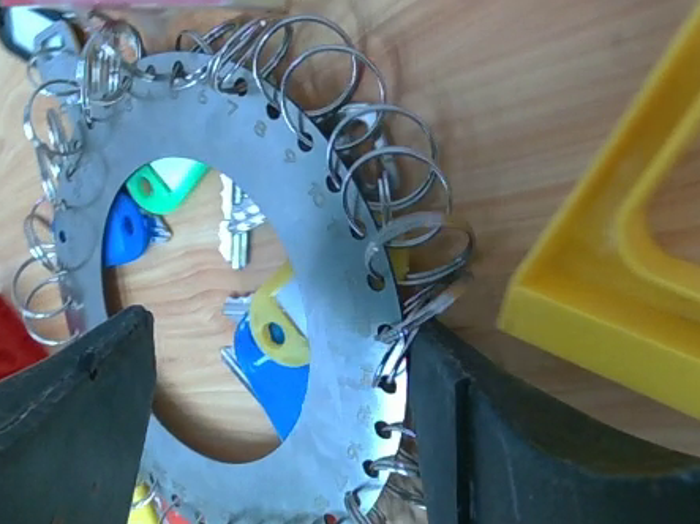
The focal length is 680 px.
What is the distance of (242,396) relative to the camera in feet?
0.631

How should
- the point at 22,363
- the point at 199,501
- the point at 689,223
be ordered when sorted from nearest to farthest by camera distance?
the point at 689,223, the point at 199,501, the point at 22,363

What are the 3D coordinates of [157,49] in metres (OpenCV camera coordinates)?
(-0.052, -0.057, 0.178)

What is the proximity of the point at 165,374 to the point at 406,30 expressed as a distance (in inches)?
5.16

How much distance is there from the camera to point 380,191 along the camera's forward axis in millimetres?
147

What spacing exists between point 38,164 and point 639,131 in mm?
187

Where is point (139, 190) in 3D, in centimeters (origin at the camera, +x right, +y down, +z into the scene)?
(-6.0, -2.0, 18.9)

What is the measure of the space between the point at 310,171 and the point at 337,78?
0.021m

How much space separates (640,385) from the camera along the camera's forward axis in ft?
0.368

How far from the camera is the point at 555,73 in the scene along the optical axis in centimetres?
12.3

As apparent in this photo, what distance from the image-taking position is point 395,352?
0.151m

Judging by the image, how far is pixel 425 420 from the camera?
0.407 feet

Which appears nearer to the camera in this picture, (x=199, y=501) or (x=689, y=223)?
(x=689, y=223)

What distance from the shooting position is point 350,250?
151 millimetres

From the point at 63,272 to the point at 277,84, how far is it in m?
0.106

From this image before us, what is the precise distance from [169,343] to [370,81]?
0.107 metres

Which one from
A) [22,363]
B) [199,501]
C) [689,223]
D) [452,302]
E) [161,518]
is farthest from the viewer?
[22,363]

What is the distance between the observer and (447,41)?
0.437ft

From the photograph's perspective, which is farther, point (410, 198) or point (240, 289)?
point (240, 289)

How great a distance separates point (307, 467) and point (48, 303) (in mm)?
128

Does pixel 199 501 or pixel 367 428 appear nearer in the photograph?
pixel 367 428

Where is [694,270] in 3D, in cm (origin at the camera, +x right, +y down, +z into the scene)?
(5.6, 0.1, 11.3)

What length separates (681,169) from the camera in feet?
0.376
